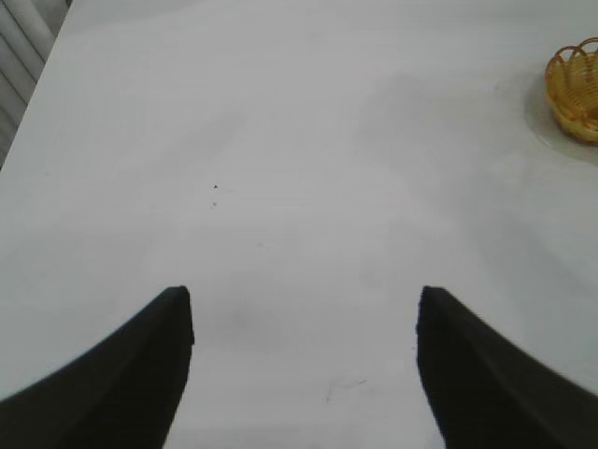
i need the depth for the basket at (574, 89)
439 mm.

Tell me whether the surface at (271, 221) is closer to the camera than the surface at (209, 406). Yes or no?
No.

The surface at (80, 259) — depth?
408 mm.

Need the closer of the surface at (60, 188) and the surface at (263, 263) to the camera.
The surface at (263, 263).

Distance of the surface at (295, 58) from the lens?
543 mm.

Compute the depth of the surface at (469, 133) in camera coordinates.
462 mm.

